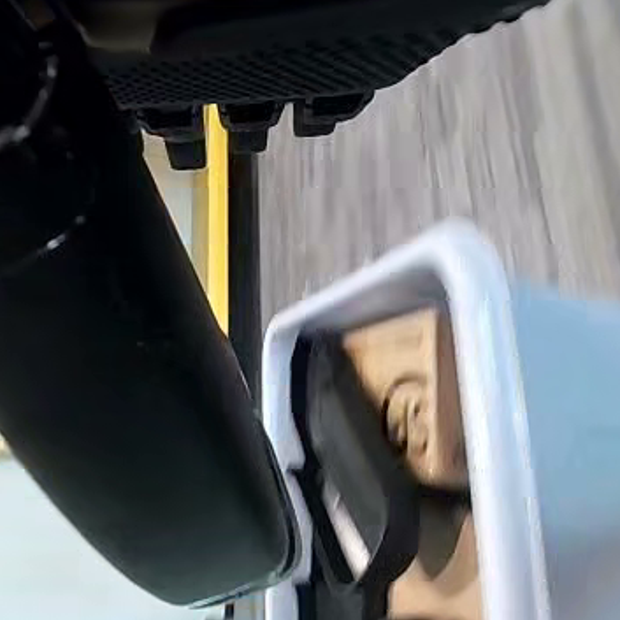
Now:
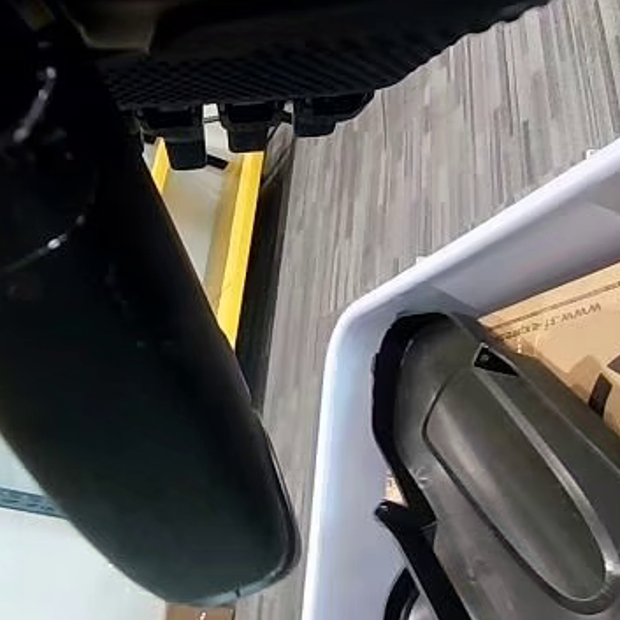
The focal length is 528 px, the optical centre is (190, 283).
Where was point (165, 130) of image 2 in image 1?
on the gripper
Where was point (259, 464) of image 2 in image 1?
on the gripper
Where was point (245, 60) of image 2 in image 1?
on the gripper
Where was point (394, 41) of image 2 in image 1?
on the gripper
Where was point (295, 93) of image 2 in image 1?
on the gripper
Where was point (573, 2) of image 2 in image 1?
out of view
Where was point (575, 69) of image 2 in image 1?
hidden
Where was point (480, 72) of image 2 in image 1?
hidden
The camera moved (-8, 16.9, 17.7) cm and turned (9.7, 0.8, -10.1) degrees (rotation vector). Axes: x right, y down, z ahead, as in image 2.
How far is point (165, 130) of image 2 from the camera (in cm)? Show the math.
Same point in image 1: it moves with the camera, so can't triangulate
Depth by eye: about 11.0 cm
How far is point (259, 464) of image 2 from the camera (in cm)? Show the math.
Same point in image 1: it moves with the camera, so can't triangulate
Depth by eye: about 8.0 cm
